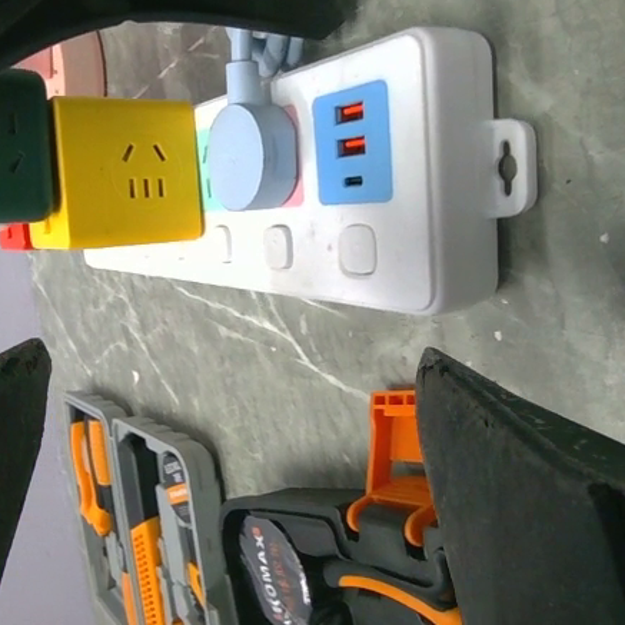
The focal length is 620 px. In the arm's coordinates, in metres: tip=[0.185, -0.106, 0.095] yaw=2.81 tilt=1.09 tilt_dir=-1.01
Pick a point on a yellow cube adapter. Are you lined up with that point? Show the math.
Yellow cube adapter: at (126, 139)
Spot straight below the gripper: (401, 315)
Offset right in the image ≈ -0.116 m
Offset up in the image ≈ 0.044 m
Image right, in the arm's axes = (cos(yaw), sin(yaw)) = (cos(2.81), sin(2.81)) = (-0.946, 0.326)
Image up, in the arm's axes = (-sin(yaw), cos(yaw)) = (-0.326, -0.946)
Move = offset right × image right + offset up × image up = -0.116 × (-0.946, 0.326) + 0.044 × (-0.326, -0.946) = (0.095, -0.079) m
New position = tip + move = (0.185, -0.106) + (0.095, -0.079) = (0.280, -0.185) m
Length of the move = √(0.095² + (-0.079)²) = 0.124 m
Lined up (within 0.02 m)? 0.124 ≥ 0.02, so no
